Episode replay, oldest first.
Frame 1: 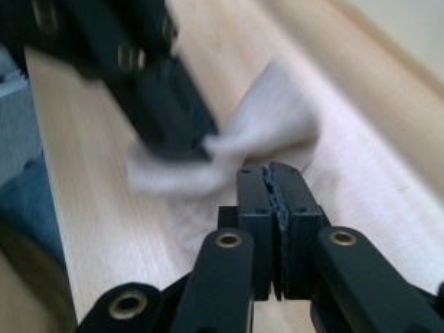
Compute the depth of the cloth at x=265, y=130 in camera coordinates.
The depth is 10.1 centimetres.
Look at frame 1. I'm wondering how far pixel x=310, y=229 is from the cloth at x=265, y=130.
approx 4.4 centimetres
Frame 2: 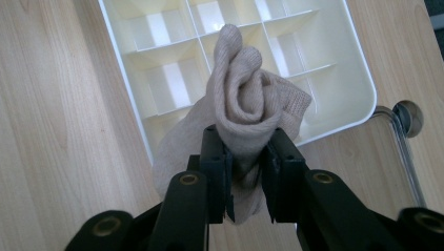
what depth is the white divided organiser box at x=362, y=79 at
20.4 centimetres from the camera.
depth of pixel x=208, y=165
Its depth is about 7.1 centimetres.
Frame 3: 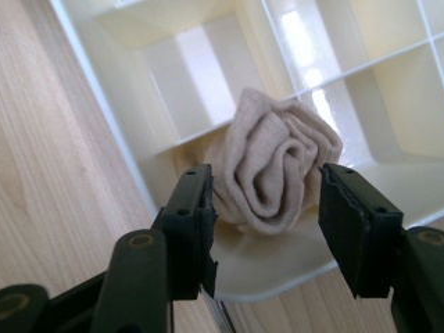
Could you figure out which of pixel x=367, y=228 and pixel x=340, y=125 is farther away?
Pixel x=340, y=125 is the more distant one.
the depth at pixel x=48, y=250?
Pixel x=48, y=250 sits about 17.7 centimetres away.
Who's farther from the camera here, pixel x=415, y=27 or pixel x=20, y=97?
It's pixel x=20, y=97.
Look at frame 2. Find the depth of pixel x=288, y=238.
I'd say 25.6 centimetres.
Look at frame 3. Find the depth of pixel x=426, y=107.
Looks like 14.0 centimetres.
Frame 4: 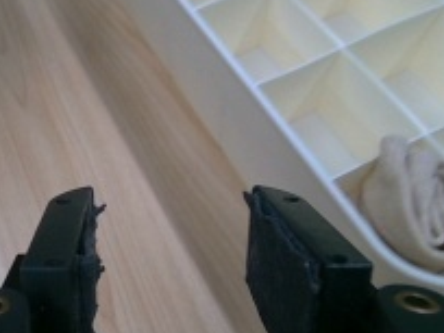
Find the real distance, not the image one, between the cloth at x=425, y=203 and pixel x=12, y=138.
Best guess: 20.9 centimetres.
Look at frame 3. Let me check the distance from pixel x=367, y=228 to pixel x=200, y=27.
approx 14.1 centimetres
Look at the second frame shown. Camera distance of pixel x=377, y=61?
The depth is 29.2 centimetres.
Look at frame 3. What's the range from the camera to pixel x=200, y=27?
Roughly 16.6 centimetres from the viewpoint.
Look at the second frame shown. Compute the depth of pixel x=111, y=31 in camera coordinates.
Approximately 16.1 centimetres.
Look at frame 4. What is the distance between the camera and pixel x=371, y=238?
15.9 centimetres, roughly.
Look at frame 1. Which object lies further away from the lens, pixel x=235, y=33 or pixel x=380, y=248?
My answer is pixel x=235, y=33.
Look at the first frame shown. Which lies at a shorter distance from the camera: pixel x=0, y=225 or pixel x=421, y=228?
Should be pixel x=421, y=228.
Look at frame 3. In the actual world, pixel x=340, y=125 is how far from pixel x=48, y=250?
approx 18.3 centimetres
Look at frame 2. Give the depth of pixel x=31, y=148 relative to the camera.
Its depth is about 21.7 centimetres.
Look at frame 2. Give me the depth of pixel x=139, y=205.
About 23.1 centimetres from the camera.
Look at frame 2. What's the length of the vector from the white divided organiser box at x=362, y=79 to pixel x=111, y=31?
Around 20.9 centimetres.
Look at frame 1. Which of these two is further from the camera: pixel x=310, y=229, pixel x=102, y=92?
That's pixel x=102, y=92.
